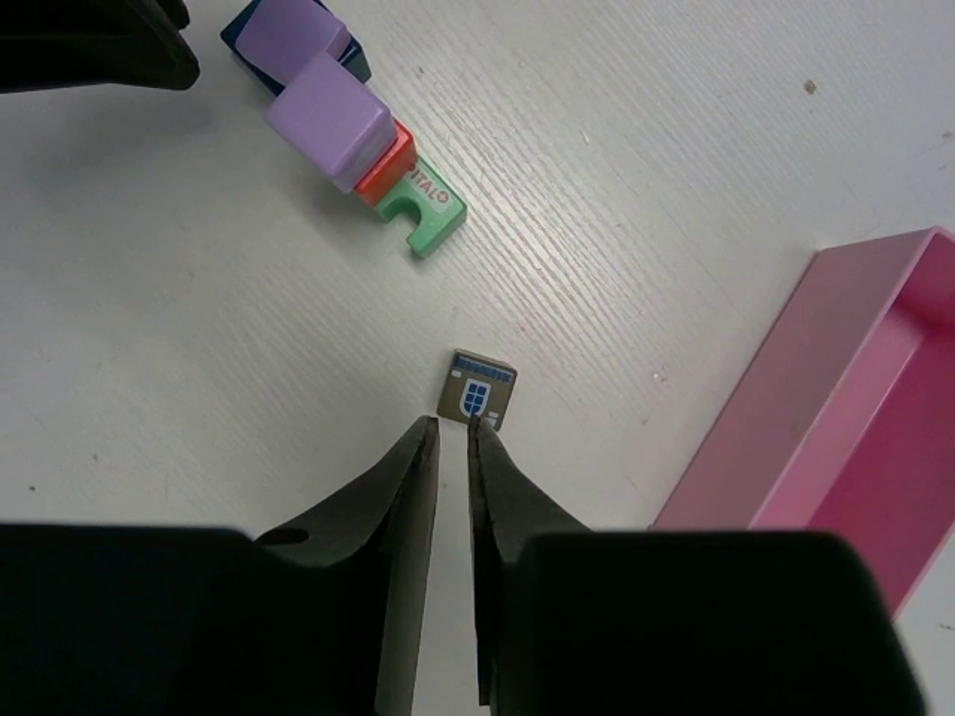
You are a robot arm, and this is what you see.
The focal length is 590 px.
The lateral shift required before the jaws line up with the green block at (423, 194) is two centimetres left.
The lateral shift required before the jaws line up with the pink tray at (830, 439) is eighteen centimetres right.
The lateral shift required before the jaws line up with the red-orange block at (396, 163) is three centimetres left.
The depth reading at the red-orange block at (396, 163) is twenty-three centimetres.
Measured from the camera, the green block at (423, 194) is twenty-five centimetres away.
